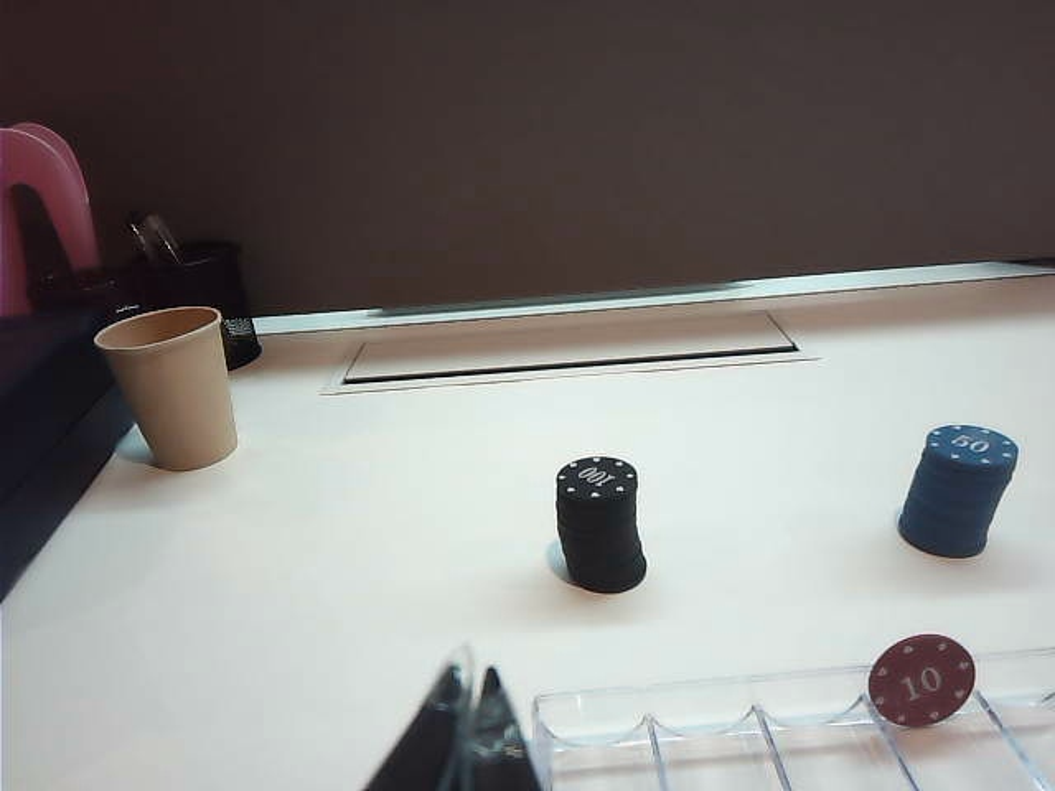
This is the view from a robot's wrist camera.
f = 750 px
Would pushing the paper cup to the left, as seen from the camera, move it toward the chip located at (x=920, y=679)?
no

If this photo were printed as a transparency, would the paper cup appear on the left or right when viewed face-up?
left

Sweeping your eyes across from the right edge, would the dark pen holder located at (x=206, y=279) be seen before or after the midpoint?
after

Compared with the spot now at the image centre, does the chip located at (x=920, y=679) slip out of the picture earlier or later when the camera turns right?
later

